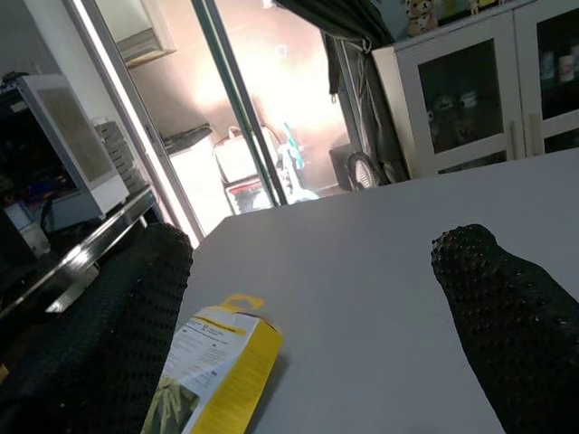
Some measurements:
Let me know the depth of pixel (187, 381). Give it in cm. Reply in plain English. About 25.3 cm.
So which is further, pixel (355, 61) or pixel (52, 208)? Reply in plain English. Pixel (355, 61) is further.
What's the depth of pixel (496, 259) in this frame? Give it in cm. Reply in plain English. The depth is 8.0 cm.
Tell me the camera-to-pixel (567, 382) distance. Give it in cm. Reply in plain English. Depth: 5.8 cm.
